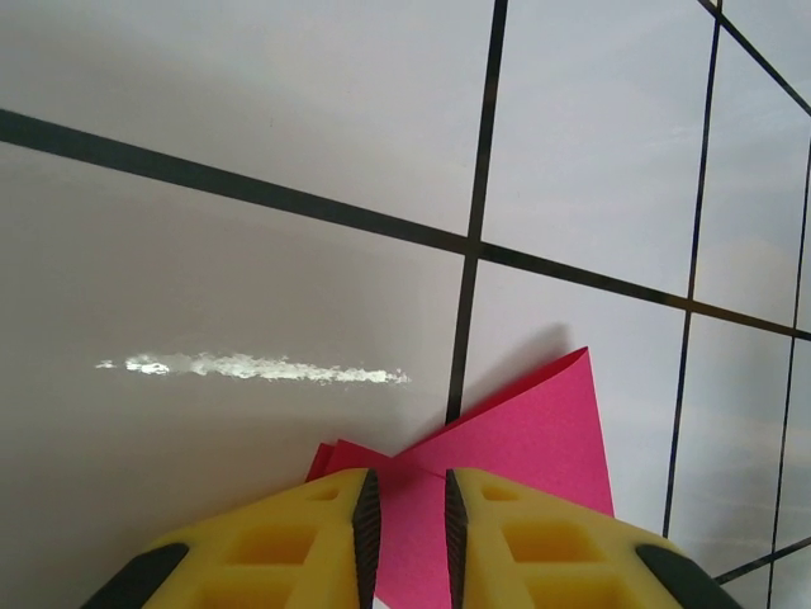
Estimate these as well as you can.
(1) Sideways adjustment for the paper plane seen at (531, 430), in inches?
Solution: 1 inch right
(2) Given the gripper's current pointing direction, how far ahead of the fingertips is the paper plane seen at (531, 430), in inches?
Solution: About 1 inch
